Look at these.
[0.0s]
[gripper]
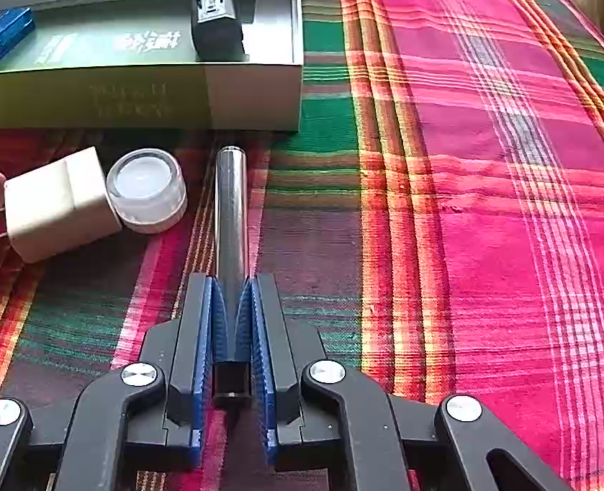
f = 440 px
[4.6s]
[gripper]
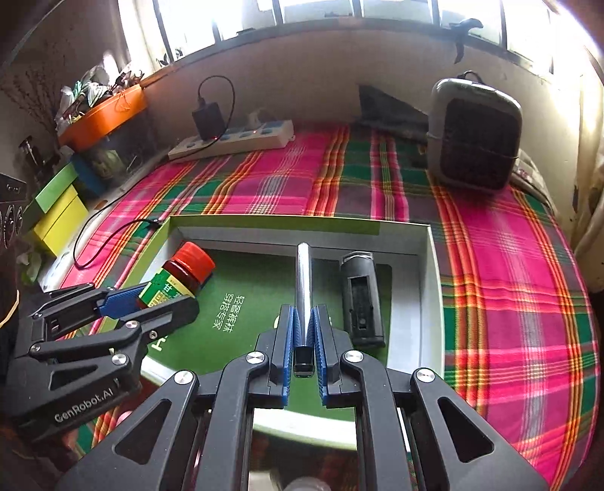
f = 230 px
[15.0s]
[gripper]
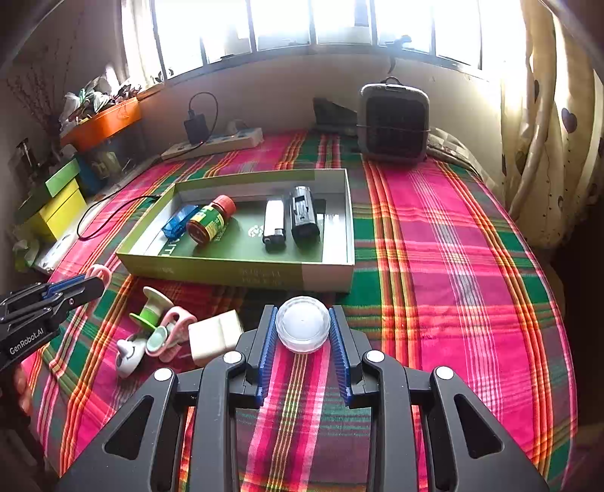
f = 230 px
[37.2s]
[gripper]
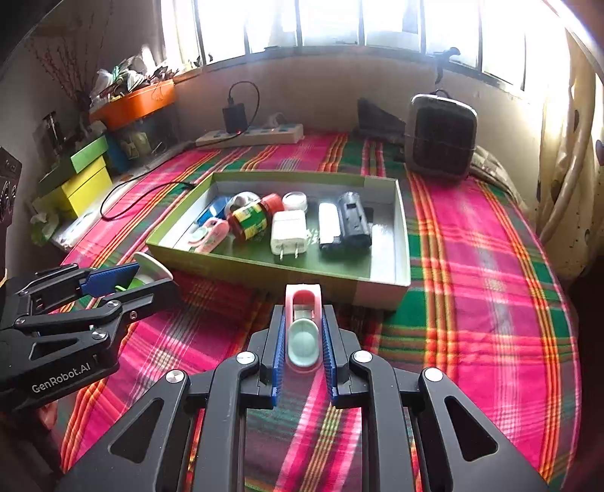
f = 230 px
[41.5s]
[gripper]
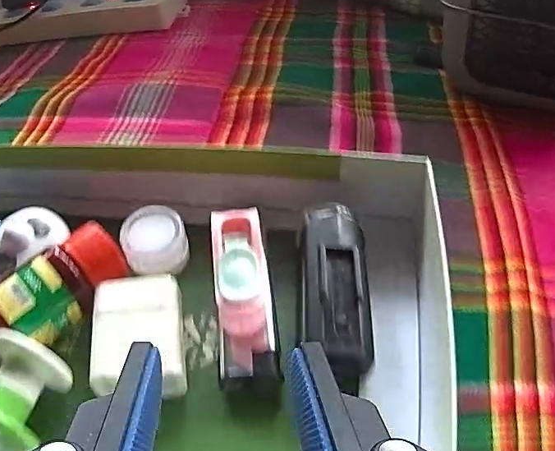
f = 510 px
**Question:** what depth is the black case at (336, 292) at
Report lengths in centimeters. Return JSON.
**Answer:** {"answer_cm": 17.9}

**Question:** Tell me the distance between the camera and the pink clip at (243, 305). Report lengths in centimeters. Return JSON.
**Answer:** {"answer_cm": 16.6}

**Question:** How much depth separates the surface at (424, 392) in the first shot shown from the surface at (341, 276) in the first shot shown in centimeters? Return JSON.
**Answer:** {"answer_cm": 2.1}

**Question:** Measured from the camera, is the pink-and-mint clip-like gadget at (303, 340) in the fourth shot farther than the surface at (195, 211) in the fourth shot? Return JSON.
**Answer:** {"answer": false}

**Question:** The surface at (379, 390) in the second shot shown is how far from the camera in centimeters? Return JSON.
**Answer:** {"answer_cm": 6.1}

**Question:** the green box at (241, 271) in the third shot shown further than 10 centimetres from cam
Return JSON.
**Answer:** {"answer": true}

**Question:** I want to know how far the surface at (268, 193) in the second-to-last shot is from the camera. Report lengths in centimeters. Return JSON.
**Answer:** {"answer_cm": 29.6}

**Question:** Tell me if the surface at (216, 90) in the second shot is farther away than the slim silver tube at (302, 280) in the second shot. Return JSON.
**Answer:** {"answer": true}

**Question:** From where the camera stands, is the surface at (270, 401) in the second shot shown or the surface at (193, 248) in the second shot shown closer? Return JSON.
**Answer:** {"answer": "surface at (270, 401) in the second shot shown"}

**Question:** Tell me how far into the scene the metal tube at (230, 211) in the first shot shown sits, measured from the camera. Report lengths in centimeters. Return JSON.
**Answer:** {"answer_cm": 12.6}

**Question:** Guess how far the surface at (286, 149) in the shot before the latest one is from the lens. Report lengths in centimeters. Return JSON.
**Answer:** {"answer_cm": 42.6}

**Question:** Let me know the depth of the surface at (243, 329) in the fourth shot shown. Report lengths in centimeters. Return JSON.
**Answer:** {"answer_cm": 17.2}

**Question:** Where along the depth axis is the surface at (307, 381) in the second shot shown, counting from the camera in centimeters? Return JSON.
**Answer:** {"answer_cm": 13.2}

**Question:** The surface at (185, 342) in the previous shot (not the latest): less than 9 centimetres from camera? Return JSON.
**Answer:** {"answer": false}

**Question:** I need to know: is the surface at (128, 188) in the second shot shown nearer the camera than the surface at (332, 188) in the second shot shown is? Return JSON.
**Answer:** {"answer": false}

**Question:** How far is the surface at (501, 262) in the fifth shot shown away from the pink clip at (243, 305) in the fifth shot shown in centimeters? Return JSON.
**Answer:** {"answer_cm": 12.4}

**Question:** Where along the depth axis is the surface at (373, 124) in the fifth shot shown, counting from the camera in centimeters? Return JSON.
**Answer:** {"answer_cm": 28.3}

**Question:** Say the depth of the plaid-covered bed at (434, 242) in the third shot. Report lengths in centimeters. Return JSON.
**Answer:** {"answer_cm": 21.6}

